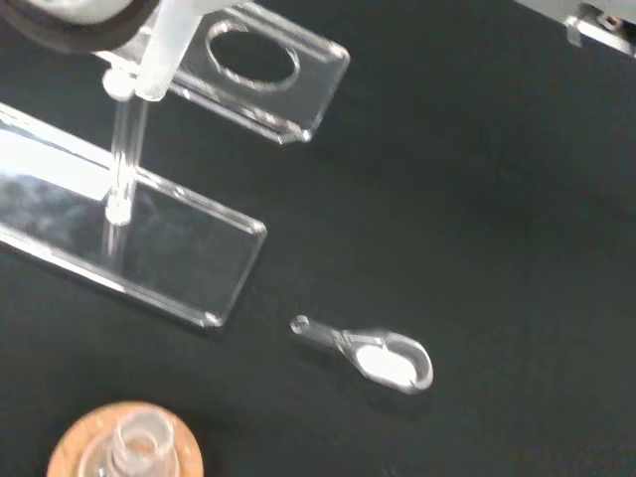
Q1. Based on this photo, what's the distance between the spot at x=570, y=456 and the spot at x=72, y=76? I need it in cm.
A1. I get 48.8 centimetres.

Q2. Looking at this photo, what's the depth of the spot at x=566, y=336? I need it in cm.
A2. Maybe 52.4 centimetres.

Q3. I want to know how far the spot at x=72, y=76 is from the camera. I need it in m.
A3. Its depth is about 0.493 metres.

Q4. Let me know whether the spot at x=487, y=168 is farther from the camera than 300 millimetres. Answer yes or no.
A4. yes

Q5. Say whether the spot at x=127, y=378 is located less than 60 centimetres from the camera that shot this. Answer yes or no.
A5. yes

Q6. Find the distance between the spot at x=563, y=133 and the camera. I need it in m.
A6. The camera is 0.694 metres from the spot at x=563, y=133.

